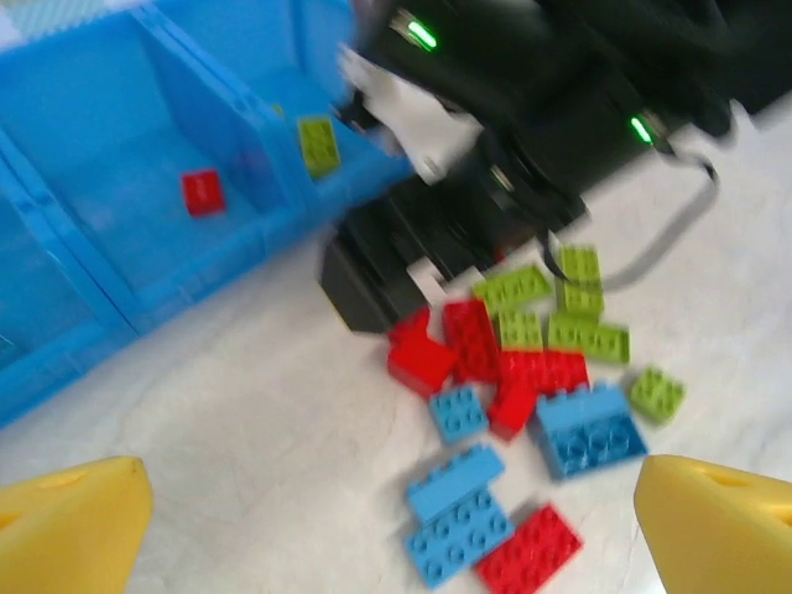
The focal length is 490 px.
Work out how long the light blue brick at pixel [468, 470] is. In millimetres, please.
64
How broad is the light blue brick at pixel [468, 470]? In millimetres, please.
22
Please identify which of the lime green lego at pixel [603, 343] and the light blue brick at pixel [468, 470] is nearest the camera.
light blue brick
